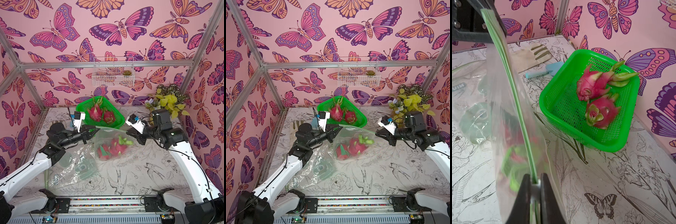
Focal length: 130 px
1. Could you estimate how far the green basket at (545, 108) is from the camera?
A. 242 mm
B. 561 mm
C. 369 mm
C. 369 mm
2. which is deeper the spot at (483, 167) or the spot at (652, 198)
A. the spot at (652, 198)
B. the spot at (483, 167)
A. the spot at (652, 198)
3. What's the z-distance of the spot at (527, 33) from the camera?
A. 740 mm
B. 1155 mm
A. 740 mm
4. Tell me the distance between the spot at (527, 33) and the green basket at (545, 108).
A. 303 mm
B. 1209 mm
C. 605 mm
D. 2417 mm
C. 605 mm
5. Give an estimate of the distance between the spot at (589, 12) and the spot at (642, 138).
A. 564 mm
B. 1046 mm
A. 564 mm
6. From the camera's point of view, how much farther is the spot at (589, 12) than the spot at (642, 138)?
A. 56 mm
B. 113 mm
B. 113 mm
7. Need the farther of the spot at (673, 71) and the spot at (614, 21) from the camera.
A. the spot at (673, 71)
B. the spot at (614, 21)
B. the spot at (614, 21)
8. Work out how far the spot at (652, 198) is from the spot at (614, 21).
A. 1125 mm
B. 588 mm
B. 588 mm
